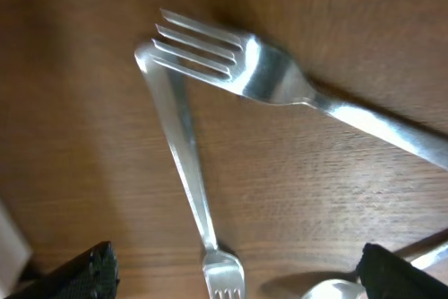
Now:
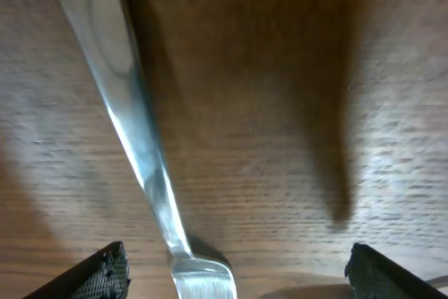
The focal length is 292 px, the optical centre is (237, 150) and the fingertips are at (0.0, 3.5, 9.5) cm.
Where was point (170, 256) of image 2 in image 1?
[204, 251]
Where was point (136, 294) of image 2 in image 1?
[177, 290]
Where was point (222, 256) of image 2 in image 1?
[235, 253]
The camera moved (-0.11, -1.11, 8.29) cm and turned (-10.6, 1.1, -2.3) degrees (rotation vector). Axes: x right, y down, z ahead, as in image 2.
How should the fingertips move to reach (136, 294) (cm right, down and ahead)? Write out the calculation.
In image 1: (177, 290)
Lens distortion: small
Corrected for the turn = (177, 290) rotated by (10.6, -1.1, 2.3) degrees = (171, 226)
Parallax in y = 226 - 294 = -68 px
Pixels from centre = 226 - 150 = 76 px
Depth = (focal length · move down - pixels from centre · move ahead) / parallax = (292 · (-1.11) - 76 · 8.29) / (-68) = (-324.12 - 630.04) / (-68) = -954.16 / (-68) = 14.0 cm
Right of the camera = (x - centre x) · depth / focal length = (136 - 237) · 14.0 / 292 = -4.8 cm
Down from the camera = (y - centre y) · depth / focal length = (294 - 150) · 14.0 / 292 = 6.9 cm
Offset = (right, down, depth) - fingertips = (-4.8, 6.9, 14.0) - (0.0, 3.5, 9.5) = (-4.8, 3.4, 4.5) cm
Between the fingers? no
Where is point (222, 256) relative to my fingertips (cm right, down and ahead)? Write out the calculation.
In image 1: (235, 253)
Lens distortion: small
Corrected for the turn = (235, 253) rotated by (10.6, -1.1, 2.3) degrees = (227, 195)
Parallax in y = 195 - 256 = -61 px
Pixels from centre = 195 - 150 = 45 px
Depth = (focal length · move down - pixels from centre · move ahead) / parallax = (292 · (-1.11) - 45 · 8.29) / (-61) = (-324.12 - 373.05) / (-61) = -697.17 / (-61) = 11.4 cm
Right of the camera = (x - centre x) · depth / focal length = (222 - 237) · 11.4 / 292 = -0.6 cm
Down from the camera = (y - centre y) · depth / focal length = (256 - 150) · 11.4 / 292 = 4.1 cm
Offset = (right, down, depth) - fingertips = (-0.6, 4.1, 11.4) - (0.0, 3.5, 9.5) = (-0.6, 0.6, 1.9) cm
Between the fingers? maybe
